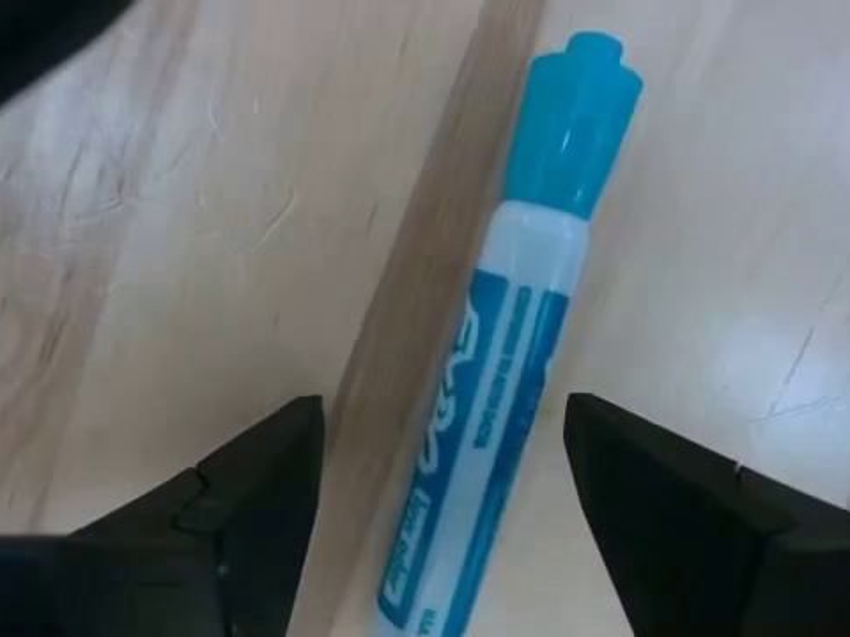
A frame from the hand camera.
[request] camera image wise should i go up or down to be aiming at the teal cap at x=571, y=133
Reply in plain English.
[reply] As shown by the wrist cam, the gripper reaches the teal cap at x=571, y=133 in aim by moving up.
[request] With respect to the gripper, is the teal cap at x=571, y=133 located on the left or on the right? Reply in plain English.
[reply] Relative to my fingers, the teal cap at x=571, y=133 is on my right.
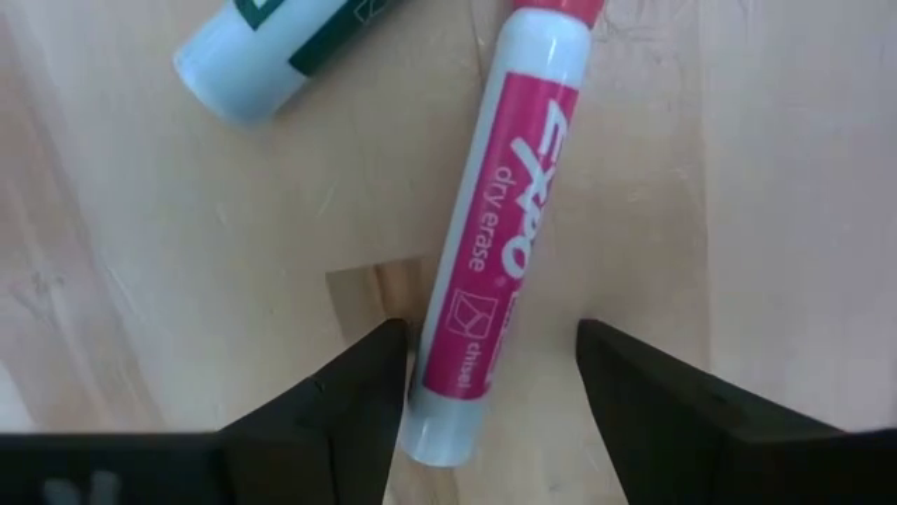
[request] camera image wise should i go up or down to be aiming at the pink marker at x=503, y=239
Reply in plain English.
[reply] As shown by the wrist cam, the gripper reaches the pink marker at x=503, y=239 in aim by moving up.
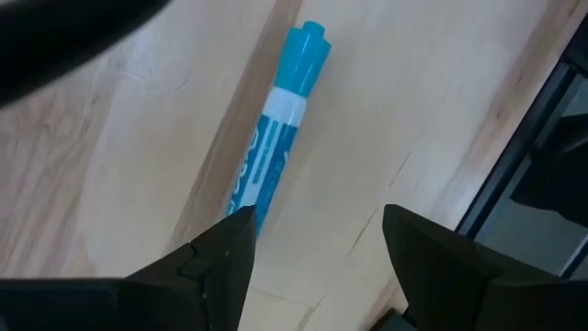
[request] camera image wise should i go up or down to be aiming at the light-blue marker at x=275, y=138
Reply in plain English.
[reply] As shown by the wrist cam, the gripper reaches the light-blue marker at x=275, y=138 in aim by moving up.
